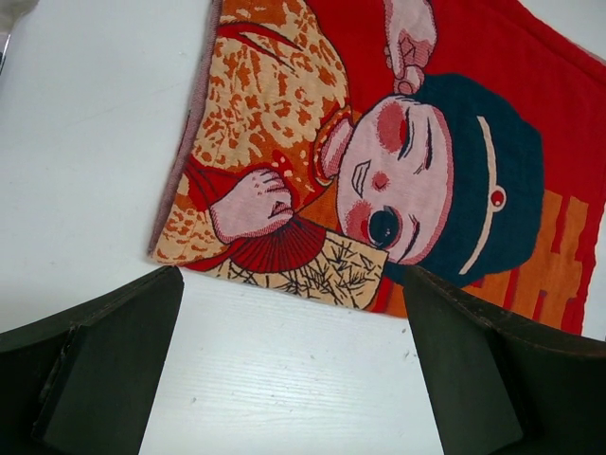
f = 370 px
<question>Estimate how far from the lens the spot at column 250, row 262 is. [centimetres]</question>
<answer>32.3 centimetres.</answer>
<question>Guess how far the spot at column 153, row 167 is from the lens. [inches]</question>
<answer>11.8 inches.</answer>
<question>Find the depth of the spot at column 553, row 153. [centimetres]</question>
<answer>45.7 centimetres.</answer>
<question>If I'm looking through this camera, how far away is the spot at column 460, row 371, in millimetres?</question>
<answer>97 millimetres.</answer>
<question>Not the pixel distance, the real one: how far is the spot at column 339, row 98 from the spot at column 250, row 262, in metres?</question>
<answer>0.172 metres.</answer>
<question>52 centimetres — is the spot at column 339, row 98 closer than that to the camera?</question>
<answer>Yes.</answer>
